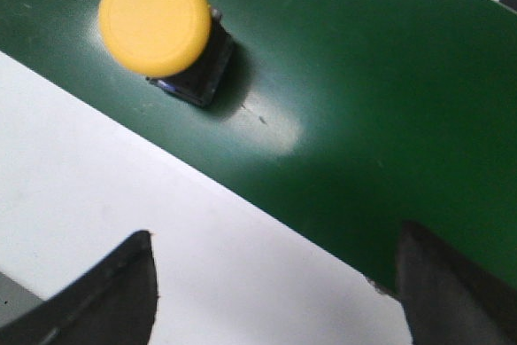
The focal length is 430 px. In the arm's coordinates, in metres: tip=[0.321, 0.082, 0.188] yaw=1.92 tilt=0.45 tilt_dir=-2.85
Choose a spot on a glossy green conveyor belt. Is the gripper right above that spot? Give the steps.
Glossy green conveyor belt: pixel (387, 97)
Spot straight below the gripper: (275, 221)
Error right in the image: about 0.058 m
Error up in the image: about 0.061 m
Image right, in the arm's axes = (cos(yaw), sin(yaw)) = (cos(1.92), sin(1.92)) = (-0.342, 0.940)
Image up, in the arm's axes = (-sin(yaw), cos(yaw)) = (-0.940, -0.342)
Move = error right * image right + error up * image up = 0.058 * (-0.342, 0.940) + 0.061 * (-0.940, -0.342) = (-0.077, 0.034) m
Goal = tip + move = (0.321, 0.082) + (-0.077, 0.034) = (0.244, 0.116) m
Distance to move = sqrt((-0.077)^2 + 0.034^2) = 0.084 m
Lined up (within 0.02 m)? 0.084 >= 0.02, so no
